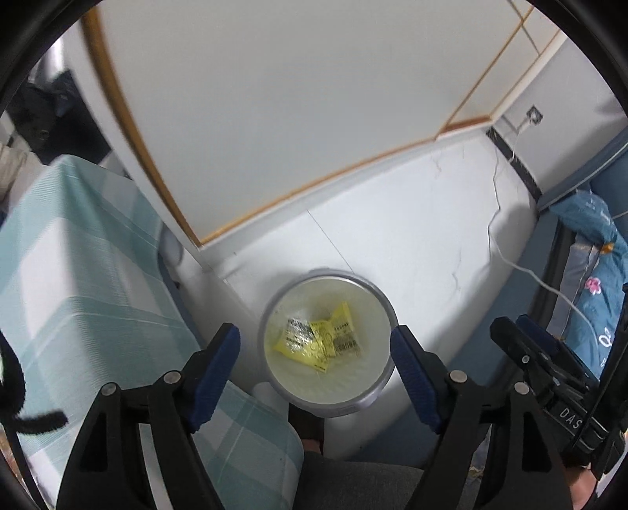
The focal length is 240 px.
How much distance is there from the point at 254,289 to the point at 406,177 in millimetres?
604

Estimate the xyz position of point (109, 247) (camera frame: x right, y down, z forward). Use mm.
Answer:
(-194, -19, 170)

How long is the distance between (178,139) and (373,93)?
30.2cm

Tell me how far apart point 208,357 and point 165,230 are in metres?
0.39

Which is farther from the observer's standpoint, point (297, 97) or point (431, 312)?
point (431, 312)

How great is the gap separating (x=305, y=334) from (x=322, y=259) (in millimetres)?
194

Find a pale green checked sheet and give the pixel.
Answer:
(79, 294)

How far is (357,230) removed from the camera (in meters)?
0.64

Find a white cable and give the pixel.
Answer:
(537,279)

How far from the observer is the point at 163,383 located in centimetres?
6.6

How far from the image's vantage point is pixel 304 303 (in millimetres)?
532

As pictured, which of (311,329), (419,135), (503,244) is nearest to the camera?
(311,329)

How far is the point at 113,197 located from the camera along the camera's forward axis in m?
0.21

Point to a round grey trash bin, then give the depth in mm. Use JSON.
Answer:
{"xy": [362, 399], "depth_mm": 296}

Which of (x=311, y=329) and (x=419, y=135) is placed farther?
(x=419, y=135)

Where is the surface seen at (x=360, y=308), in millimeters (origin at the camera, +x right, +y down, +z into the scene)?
(81, 68, 403)

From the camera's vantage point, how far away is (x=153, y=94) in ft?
0.43

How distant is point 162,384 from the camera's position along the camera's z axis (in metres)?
0.07

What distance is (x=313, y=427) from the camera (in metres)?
0.42

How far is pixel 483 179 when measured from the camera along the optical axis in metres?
0.84
